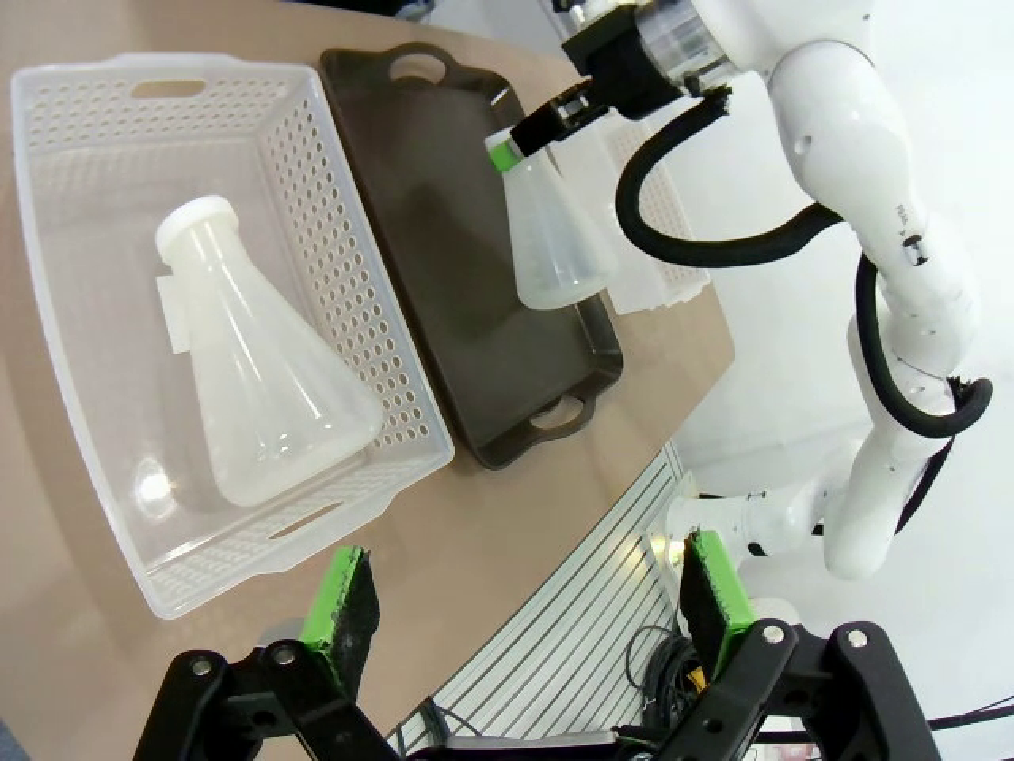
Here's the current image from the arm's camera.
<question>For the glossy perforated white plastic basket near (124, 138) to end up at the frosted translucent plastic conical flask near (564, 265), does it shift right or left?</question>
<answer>right</answer>
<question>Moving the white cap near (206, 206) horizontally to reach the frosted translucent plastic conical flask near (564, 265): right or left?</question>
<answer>right</answer>
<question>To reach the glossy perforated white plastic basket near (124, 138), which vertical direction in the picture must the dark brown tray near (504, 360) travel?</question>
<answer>up</answer>
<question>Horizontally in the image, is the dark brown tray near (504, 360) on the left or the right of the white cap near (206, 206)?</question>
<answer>right</answer>
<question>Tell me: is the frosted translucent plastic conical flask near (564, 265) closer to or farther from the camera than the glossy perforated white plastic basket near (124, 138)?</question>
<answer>farther</answer>
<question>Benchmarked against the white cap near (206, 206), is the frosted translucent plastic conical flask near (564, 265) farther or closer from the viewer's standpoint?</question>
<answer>farther</answer>
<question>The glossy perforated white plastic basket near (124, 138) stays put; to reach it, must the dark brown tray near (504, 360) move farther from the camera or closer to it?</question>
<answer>closer</answer>
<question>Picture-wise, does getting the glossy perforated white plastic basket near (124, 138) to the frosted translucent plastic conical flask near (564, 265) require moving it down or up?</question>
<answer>down</answer>
